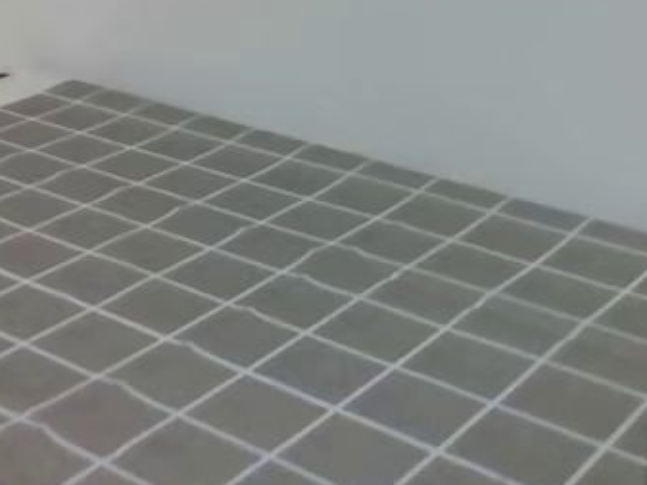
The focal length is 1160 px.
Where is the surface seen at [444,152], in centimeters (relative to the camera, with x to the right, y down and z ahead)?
(6.8, -5.1, 65.7)

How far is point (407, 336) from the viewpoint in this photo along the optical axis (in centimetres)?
49.8

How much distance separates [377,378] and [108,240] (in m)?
0.192

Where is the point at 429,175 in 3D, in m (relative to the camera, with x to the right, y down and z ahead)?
(0.060, -0.038, 0.664)

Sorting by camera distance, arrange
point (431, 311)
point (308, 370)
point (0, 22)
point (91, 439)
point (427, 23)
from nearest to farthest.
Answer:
point (91, 439) → point (308, 370) → point (431, 311) → point (427, 23) → point (0, 22)

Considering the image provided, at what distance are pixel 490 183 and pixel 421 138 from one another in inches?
1.96

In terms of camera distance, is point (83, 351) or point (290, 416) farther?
point (83, 351)

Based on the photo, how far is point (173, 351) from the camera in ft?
1.613

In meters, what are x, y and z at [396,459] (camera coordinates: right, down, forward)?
(0.026, 0.078, 0.419)

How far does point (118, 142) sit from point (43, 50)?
6.94 inches

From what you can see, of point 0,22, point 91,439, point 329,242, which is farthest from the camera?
point 0,22

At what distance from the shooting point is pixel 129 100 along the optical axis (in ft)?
2.642

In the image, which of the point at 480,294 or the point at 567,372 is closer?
the point at 567,372

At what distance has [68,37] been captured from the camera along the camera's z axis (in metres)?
0.842

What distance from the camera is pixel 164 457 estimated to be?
0.423 metres

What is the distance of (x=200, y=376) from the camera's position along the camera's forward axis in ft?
1.552

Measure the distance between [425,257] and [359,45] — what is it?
0.160m

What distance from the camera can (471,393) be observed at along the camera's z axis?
0.457 metres

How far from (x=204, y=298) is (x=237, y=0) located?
25.3 centimetres

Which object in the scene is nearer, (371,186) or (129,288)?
(129,288)

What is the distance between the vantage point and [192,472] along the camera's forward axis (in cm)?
41.5

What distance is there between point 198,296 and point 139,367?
6.4 centimetres

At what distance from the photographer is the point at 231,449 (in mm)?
427
